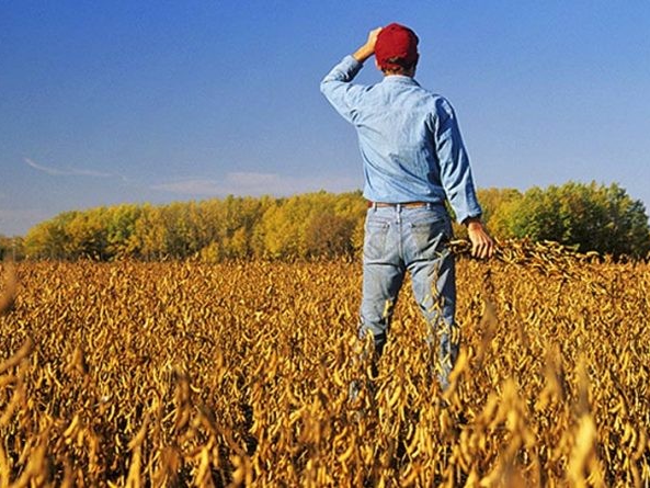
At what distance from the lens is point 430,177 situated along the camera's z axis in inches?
147

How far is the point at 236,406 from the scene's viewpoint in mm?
3840

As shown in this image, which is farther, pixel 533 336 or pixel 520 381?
pixel 533 336

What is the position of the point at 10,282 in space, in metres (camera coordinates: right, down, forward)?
(-0.44, 0.05, 1.10)

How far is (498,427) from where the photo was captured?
2.33 metres

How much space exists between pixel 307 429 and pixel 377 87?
2522 millimetres

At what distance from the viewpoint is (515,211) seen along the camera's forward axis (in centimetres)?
3799

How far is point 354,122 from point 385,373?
1.70 meters

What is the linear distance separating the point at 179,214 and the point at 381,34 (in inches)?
1658

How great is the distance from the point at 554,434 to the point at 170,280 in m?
7.35

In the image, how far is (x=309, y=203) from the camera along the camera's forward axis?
43880 millimetres

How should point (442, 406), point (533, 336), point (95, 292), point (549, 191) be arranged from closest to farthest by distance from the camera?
1. point (442, 406)
2. point (533, 336)
3. point (95, 292)
4. point (549, 191)

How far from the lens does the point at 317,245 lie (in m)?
38.2

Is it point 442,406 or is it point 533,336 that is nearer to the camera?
point 442,406

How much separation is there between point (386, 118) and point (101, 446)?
201 centimetres

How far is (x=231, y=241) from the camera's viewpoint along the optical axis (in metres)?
41.3

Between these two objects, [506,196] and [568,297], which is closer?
[568,297]

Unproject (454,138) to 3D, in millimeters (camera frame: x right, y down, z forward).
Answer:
(605, -492, 3647)

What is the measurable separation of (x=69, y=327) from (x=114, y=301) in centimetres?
143

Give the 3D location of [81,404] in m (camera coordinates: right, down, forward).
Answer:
(-0.93, 0.61, 2.99)

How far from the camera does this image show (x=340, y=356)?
2521 millimetres

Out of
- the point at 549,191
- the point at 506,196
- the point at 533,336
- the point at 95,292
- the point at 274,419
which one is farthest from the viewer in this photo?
the point at 506,196

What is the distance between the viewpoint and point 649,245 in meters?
41.2
